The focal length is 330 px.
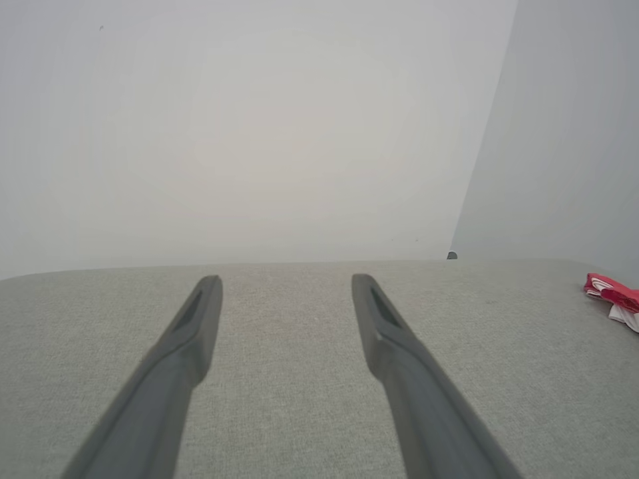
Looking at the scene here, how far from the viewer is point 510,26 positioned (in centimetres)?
70.1

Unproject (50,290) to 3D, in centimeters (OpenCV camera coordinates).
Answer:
(-36.2, 7.0, 40.7)

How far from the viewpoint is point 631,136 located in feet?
2.925

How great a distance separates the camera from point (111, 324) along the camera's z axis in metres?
0.342

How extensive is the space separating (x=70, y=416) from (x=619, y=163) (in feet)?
4.164

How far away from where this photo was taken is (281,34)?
59.9cm

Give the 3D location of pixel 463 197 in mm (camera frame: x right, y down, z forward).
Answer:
(354, -105, 836)

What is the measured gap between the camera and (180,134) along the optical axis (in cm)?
63.0

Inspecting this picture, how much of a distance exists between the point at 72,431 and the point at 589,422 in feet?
1.384

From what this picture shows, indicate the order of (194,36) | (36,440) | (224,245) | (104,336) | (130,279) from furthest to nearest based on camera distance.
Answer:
(224,245), (194,36), (130,279), (104,336), (36,440)

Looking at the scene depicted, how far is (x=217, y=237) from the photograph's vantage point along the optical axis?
740mm

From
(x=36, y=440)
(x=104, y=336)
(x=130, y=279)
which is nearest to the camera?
(x=36, y=440)

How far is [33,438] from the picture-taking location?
0.218 m

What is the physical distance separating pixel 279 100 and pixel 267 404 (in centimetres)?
56.5

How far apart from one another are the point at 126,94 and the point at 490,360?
70.6cm

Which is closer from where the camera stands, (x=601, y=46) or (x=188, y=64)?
(x=188, y=64)

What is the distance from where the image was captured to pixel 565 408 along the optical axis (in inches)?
11.91

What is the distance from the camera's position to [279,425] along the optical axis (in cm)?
25.4

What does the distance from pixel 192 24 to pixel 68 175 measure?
38.7cm

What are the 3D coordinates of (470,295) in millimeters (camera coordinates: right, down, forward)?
(205, 75, 465)

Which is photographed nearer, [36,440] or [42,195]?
[36,440]

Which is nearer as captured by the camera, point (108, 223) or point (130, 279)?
point (130, 279)

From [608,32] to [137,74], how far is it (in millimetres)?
1039
